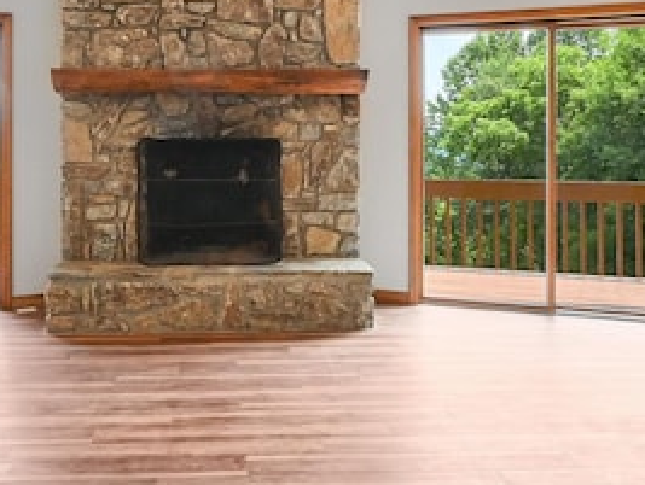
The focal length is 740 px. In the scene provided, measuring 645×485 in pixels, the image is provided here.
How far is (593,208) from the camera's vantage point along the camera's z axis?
5.71m

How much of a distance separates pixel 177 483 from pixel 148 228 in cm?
233

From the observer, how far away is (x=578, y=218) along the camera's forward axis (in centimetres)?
569

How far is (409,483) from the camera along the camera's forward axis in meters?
2.82

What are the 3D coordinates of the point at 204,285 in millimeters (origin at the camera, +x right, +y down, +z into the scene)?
(-735, 242, 4529)

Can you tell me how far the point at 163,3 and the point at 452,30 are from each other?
2072 mm

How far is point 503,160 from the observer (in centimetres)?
558

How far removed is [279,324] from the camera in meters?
4.66

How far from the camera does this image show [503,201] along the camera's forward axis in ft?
18.7

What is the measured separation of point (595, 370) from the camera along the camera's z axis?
13.8 feet

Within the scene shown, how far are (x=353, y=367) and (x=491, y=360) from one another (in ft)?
2.57

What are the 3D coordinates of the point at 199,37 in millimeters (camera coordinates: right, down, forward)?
(-841, -1398, 4796)

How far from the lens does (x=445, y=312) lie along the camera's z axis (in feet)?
17.5

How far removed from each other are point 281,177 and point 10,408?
232cm

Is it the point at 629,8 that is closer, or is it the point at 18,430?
the point at 18,430

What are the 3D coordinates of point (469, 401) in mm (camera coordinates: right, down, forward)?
(655, 700, 3666)

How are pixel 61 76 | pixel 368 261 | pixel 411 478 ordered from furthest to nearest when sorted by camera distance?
pixel 368 261
pixel 61 76
pixel 411 478

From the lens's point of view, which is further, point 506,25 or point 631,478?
point 506,25

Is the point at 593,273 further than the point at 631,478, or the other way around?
the point at 593,273

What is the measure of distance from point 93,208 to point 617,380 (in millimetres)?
3226

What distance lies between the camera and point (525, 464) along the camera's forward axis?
3.03 meters

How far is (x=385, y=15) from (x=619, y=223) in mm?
2293

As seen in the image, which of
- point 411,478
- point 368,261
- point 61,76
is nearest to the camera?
point 411,478
